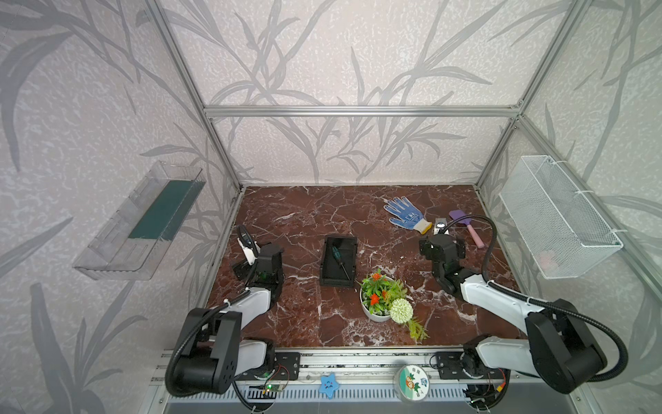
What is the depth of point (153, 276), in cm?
58.8
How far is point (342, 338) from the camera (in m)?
0.805
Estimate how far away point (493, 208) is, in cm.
118.6
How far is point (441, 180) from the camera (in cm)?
128.4
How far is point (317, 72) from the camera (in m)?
0.878
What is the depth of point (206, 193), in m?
1.030
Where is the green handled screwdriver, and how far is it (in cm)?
(335, 251), 97.8 cm
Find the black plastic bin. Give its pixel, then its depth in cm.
(338, 266), 96.0 cm
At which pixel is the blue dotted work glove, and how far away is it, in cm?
(409, 218), 110.7 cm
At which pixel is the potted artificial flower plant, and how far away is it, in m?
(384, 297), 0.701 m
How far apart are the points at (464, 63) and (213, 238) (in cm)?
116.5
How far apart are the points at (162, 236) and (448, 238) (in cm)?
72.4
